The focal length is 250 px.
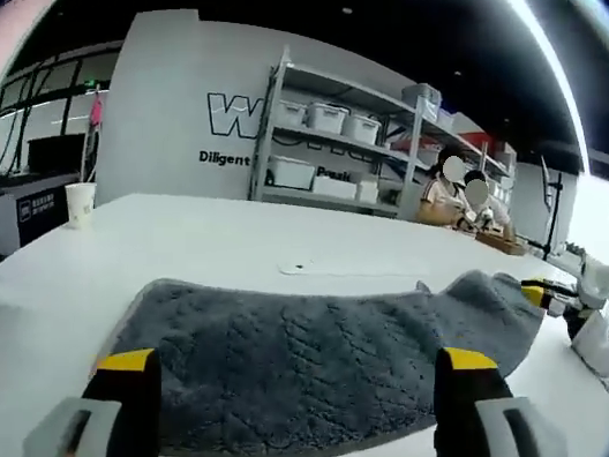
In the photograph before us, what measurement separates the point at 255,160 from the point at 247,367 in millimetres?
2478

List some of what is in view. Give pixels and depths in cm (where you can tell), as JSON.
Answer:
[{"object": "bench", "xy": [210, 229], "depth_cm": 46.9}, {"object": "towel", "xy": [302, 356], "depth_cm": 16.2}, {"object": "paper cup", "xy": [77, 202]}]

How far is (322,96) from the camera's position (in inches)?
97.12

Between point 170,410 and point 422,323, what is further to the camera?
point 422,323

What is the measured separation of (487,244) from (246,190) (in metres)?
2.23

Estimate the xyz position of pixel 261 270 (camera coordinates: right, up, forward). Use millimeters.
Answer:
(-59, -57, 323)

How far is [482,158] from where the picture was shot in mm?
2823

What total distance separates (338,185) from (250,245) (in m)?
2.10

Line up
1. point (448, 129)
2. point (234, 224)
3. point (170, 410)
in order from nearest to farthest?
1. point (170, 410)
2. point (234, 224)
3. point (448, 129)

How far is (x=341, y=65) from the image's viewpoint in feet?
8.02

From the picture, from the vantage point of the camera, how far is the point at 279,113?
199.4 cm

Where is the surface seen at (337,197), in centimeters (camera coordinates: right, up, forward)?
(32.1, 30.0, 236.1)

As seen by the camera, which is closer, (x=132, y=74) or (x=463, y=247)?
(x=463, y=247)

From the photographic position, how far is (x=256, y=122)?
7.774ft

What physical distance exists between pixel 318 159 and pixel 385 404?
8.972 feet

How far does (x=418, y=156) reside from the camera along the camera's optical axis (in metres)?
2.93

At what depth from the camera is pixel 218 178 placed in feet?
7.86

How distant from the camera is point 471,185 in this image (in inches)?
70.26
